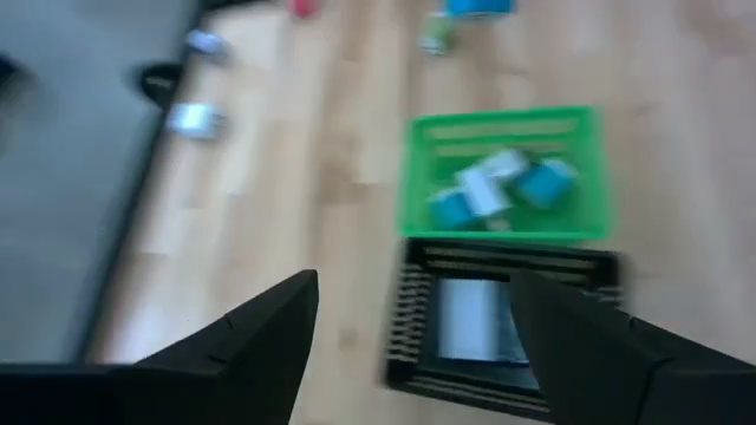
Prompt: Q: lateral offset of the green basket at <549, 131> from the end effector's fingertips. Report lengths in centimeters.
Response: 13.3 right

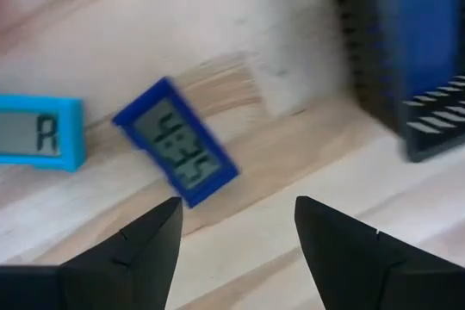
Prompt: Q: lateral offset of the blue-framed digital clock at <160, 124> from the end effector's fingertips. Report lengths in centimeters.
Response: 3.9 left

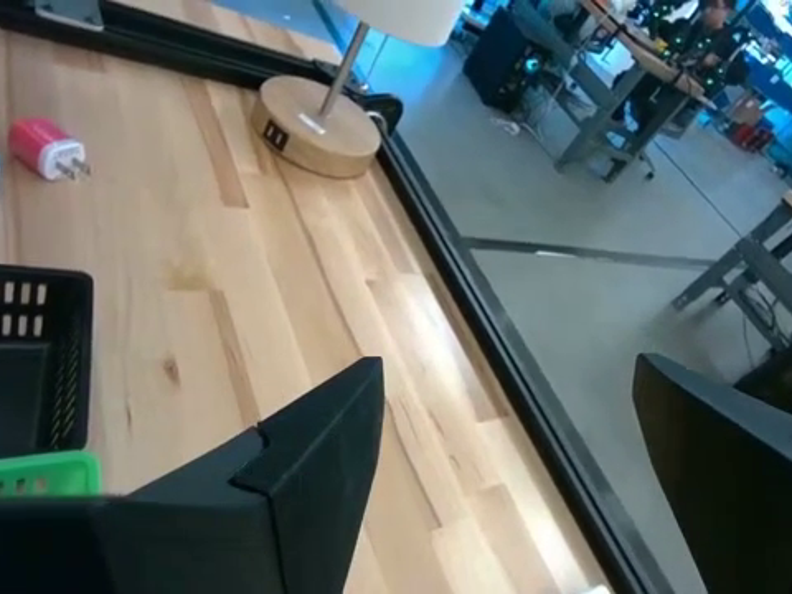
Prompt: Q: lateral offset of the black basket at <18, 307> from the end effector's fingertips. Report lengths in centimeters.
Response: 26.3 left

